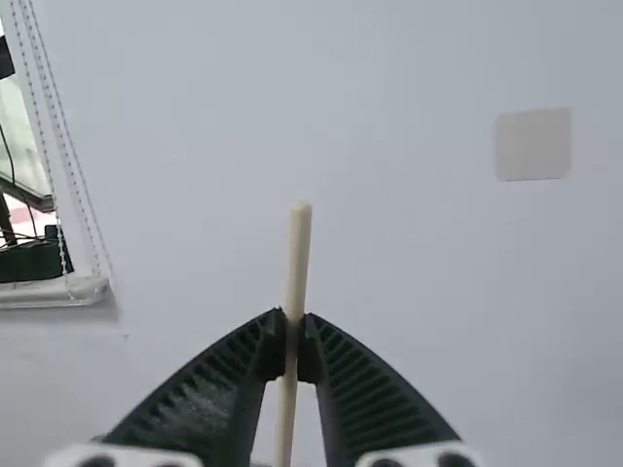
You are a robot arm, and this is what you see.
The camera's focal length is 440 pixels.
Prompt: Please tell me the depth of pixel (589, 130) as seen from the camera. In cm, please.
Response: 35.0 centimetres

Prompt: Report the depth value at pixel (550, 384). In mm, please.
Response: 427 millimetres

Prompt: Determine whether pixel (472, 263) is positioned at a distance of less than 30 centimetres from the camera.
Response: Nope

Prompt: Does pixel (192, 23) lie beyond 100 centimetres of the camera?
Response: Nope

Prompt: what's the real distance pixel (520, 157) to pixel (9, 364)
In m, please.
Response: 0.782 metres

